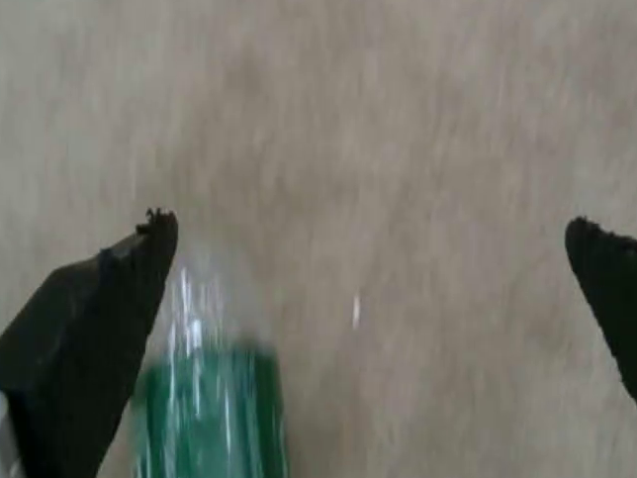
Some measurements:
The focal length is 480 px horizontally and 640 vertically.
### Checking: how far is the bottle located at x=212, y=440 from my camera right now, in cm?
Depth: 16.9 cm.

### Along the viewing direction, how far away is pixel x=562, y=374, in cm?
Estimated at 24.6 cm.

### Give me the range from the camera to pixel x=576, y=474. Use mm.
Roughly 228 mm from the viewpoint.

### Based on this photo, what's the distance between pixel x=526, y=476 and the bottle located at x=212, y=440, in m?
That's roughly 0.153 m.

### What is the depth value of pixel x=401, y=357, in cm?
I'd say 24.5 cm.

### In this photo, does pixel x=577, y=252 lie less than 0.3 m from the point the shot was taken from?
yes

